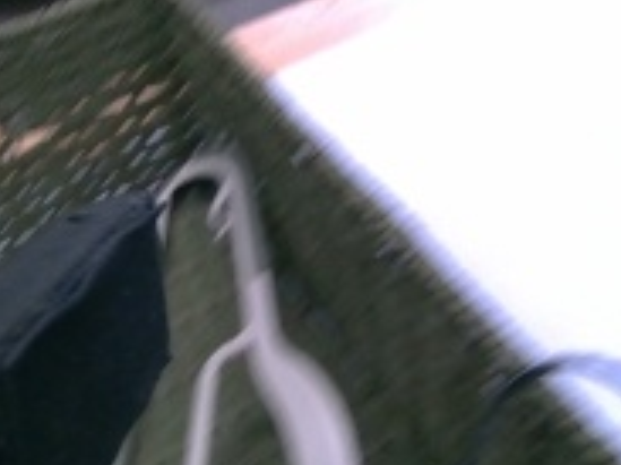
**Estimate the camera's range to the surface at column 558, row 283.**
Somewhere near 326 mm.

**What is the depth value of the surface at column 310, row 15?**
545 mm.

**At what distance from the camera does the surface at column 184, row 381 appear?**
I'd say 318 mm.

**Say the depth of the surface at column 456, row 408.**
Around 226 mm.

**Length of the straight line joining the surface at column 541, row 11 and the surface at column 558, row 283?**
Around 232 mm.

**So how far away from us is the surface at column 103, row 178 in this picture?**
Somewhere near 369 mm.

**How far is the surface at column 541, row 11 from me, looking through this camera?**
Roughly 476 mm from the viewpoint.

